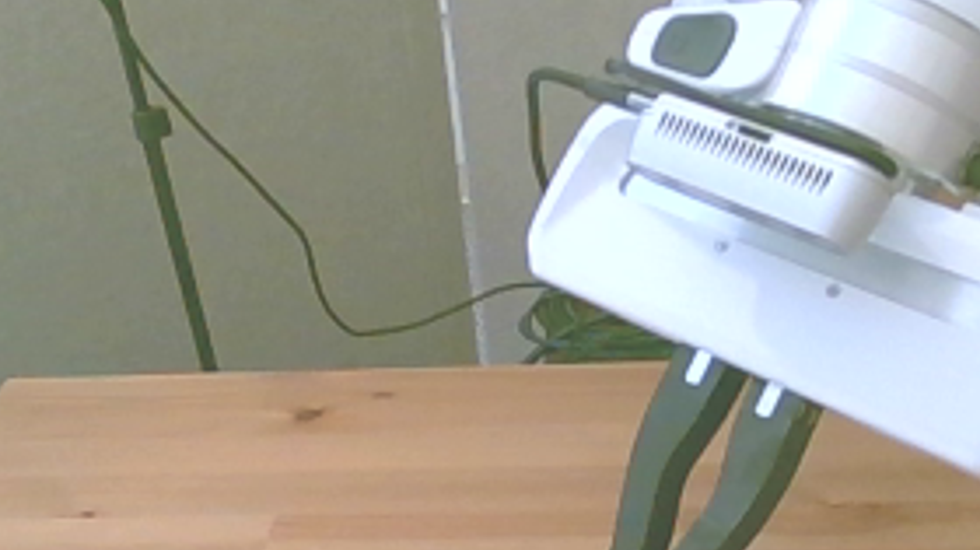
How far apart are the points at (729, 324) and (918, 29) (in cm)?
11.0
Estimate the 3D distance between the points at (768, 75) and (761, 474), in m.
0.133
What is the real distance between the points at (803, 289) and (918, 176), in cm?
5.1
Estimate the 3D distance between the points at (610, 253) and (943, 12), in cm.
13.7
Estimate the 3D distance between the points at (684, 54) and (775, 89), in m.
0.045
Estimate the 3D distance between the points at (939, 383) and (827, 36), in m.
0.115
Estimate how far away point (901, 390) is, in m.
0.431
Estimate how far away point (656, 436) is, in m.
0.478
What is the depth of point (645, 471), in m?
0.478
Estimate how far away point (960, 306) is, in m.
0.430
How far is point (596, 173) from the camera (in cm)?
49.9
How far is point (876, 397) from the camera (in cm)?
43.5
